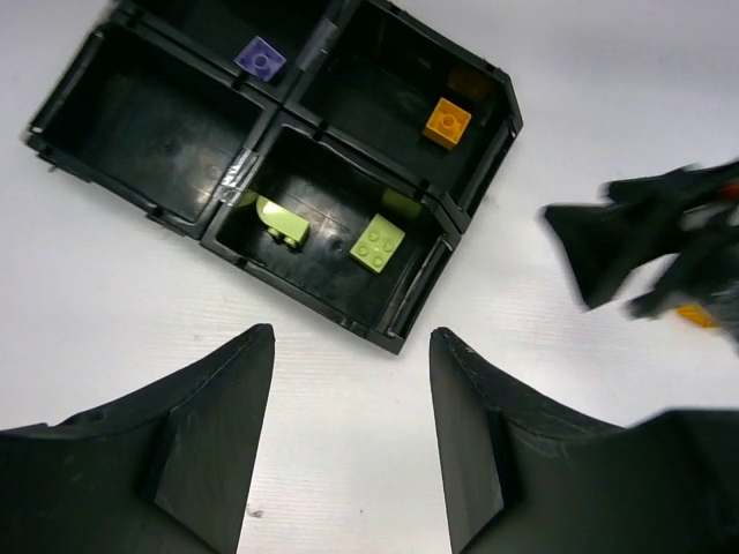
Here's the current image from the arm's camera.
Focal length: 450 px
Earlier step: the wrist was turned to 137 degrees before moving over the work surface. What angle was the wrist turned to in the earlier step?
The wrist was turned to 137 degrees.
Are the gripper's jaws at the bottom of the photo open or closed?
They are open
I'm about to grab the object near [447, 121]. How wide is it? Give it in mm.
33 mm
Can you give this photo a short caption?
A robot's gripper reaches over a white surface toward a black container with a few toy bricks in its compartments.
Distance between the studded purple brick near [262, 55] and the object near [447, 121] please
Give it in mm.
174 mm
Please tell me the depth of the studded purple brick near [262, 55] as seen from the camera. Give it in mm.
392 mm
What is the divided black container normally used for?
Sorting and holding small items
